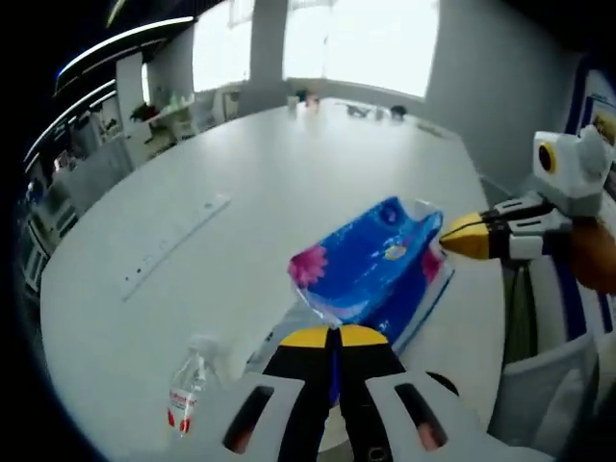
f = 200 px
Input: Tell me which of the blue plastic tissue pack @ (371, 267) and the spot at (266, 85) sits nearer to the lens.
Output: The blue plastic tissue pack @ (371, 267), by the look of it.
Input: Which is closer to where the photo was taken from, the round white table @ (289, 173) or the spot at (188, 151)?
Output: That would be the round white table @ (289, 173).
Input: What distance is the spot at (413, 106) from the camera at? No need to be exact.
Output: It's about 64 inches away.
